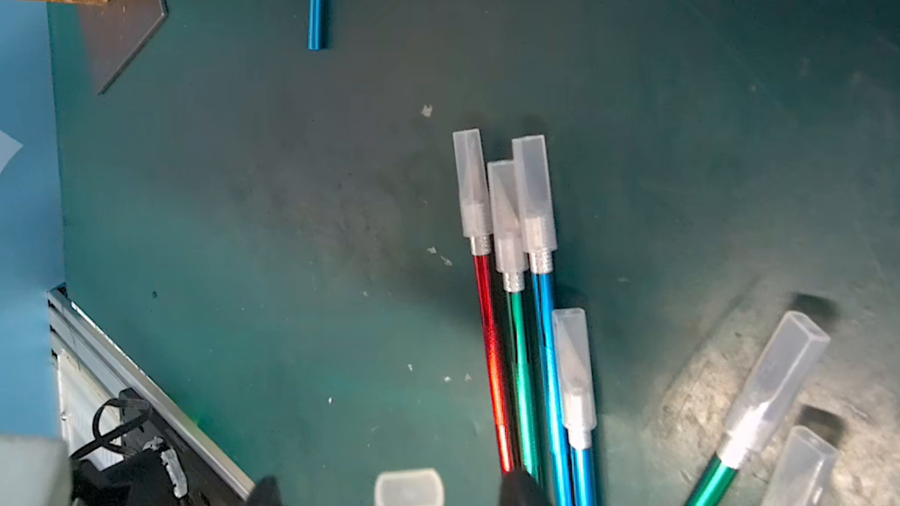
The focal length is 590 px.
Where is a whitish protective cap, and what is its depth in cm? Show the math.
Position in the image: (794, 352)
Edge pixels: (728, 465), (811, 320)
Apparent size = sqrt((811 - 728)^2 + (465 - 320)^2) = 167 px
Real size: about 5.0 cm
Distance from the camera = focal length * real size / apparent size = 590 * 5.0 / 167 = 17.7 cm
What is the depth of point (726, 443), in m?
0.18
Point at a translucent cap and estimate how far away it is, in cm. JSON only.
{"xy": [800, 482], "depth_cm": 16.8}
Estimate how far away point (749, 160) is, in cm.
17.4
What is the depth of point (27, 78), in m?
0.60
